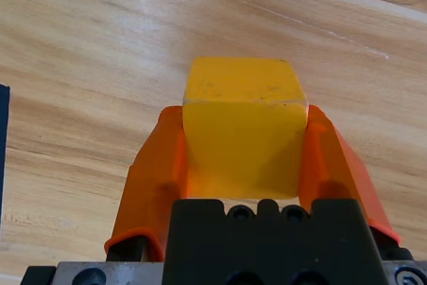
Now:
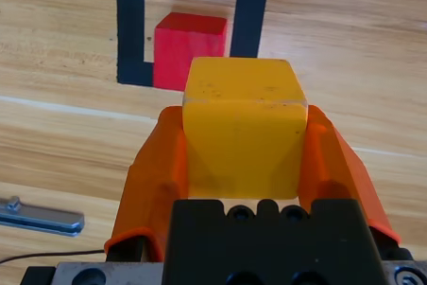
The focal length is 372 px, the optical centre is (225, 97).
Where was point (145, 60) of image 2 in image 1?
out of view
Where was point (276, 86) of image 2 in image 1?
moved
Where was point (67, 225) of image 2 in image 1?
out of view
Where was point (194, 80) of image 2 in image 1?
moved
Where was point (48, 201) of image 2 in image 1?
out of view
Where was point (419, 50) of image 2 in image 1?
hidden
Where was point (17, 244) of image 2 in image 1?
out of view
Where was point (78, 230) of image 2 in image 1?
out of view
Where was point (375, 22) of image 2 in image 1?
hidden
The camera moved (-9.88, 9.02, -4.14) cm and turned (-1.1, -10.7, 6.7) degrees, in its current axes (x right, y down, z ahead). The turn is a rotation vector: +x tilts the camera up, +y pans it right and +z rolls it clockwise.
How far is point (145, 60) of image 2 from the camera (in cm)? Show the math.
Same point in image 1: out of view, so can't triangulate
Depth ≈ 27.3 cm
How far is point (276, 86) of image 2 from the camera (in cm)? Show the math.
Same point in image 1: it moved, so can't triangulate
Depth ≈ 12.9 cm
